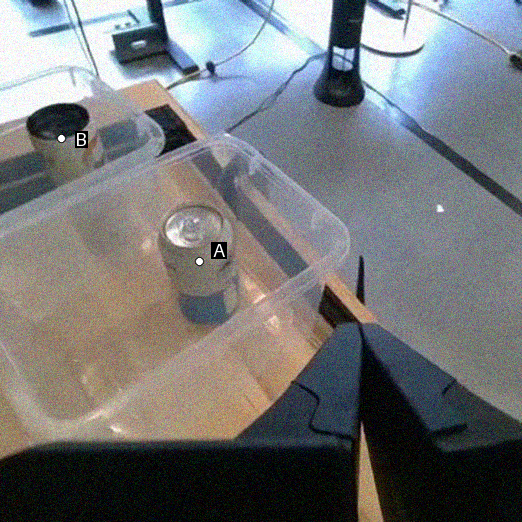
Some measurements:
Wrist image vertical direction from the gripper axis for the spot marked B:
up
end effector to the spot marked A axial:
28.4 cm
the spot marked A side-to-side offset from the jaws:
11.5 cm left
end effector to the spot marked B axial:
34.2 cm
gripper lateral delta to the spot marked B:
24.6 cm left
